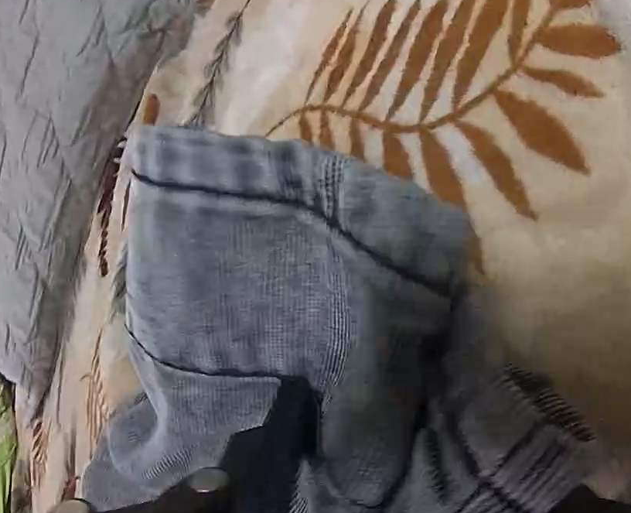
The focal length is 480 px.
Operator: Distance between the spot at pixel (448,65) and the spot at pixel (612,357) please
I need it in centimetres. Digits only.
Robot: 10.0
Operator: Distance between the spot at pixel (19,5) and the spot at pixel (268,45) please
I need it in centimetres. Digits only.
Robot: 43.6
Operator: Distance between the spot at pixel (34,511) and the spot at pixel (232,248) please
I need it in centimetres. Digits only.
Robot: 79.4
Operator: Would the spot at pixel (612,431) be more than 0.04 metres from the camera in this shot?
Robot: Yes.
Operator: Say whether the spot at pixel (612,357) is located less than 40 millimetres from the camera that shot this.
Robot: No.
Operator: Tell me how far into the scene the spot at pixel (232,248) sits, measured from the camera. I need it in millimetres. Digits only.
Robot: 116
